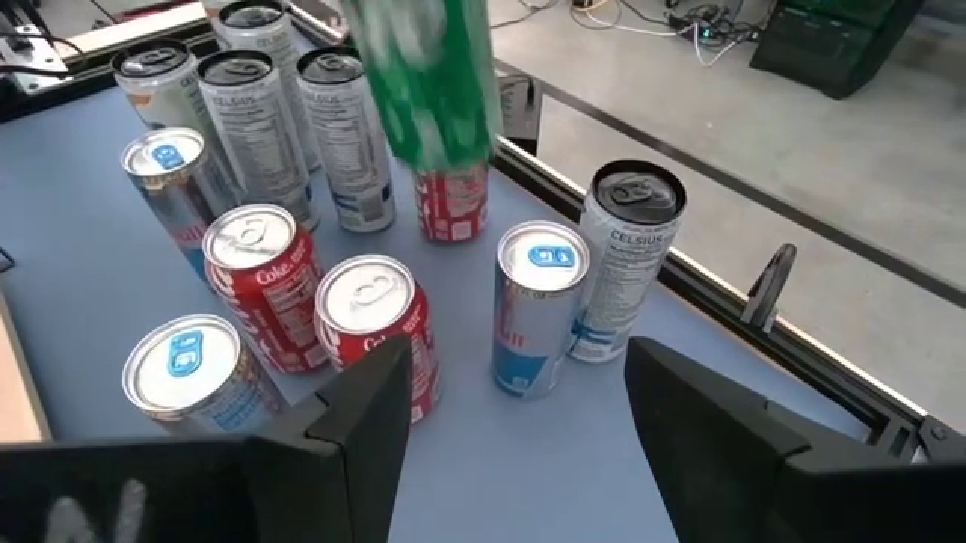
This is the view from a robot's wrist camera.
- Which piece, left or right, would the silver can at column 636, row 201 land in if the picture were sliced top to bottom at a point between the red cola can at column 450, row 190 and the silver can at column 636, row 201?
1: left
2: right
- 2
- If a fog effect that thickens with distance were added to this image, which of the red cola can at column 450, row 190 or the silver can at column 636, row 201 would stay more clearly visible?
1: the silver can
2: the red cola can
- 1
- If this image were shown on a transparent display and viewed from its back, is the red cola can at column 450, row 190 to the right or left of the silver can at column 636, row 201?
1: left
2: right
- 2
- To make 'the red cola can at column 450, row 190 is ___ the camera than the silver can at column 636, row 201' false, which would you put in the blank, farther from or closer to?
1: closer to
2: farther from
- 1
